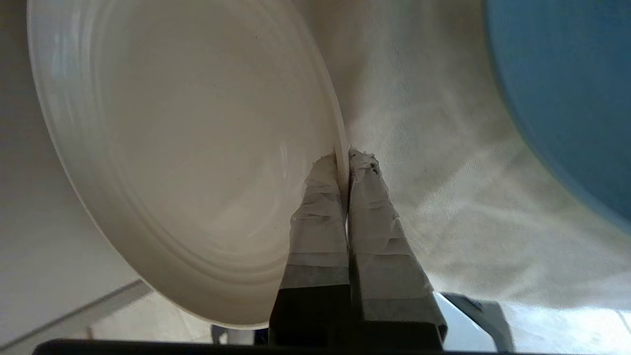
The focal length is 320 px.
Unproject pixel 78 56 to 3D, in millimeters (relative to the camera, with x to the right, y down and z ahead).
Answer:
(-135, -68, 178)

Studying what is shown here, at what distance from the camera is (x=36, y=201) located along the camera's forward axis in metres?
0.23

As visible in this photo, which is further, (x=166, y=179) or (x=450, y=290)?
(x=166, y=179)

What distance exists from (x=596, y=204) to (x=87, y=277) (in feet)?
1.06

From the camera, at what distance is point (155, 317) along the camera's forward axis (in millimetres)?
1154

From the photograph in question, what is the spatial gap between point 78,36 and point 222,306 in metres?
0.17

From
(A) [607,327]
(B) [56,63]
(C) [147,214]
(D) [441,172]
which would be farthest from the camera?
(A) [607,327]

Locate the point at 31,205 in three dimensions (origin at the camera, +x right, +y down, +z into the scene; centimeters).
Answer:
(-20.7, 2.0, 22.9)

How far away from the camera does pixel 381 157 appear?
0.15 meters

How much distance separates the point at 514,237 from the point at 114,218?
0.741 ft

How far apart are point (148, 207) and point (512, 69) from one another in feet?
0.70

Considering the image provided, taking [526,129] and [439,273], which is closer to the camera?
[526,129]

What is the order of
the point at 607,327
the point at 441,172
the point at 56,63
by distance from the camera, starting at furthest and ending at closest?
1. the point at 607,327
2. the point at 56,63
3. the point at 441,172

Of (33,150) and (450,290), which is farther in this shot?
(33,150)

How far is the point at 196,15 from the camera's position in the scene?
0.16 m

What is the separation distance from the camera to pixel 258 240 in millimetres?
194

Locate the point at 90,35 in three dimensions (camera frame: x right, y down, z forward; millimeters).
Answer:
(-125, -79, 174)

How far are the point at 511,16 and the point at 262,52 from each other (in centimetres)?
10.2

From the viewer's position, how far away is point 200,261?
0.678 feet

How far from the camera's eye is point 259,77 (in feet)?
0.52

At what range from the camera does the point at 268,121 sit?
16.7cm

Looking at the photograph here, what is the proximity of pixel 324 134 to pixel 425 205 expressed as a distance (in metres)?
0.06

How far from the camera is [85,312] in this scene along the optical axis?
0.25m
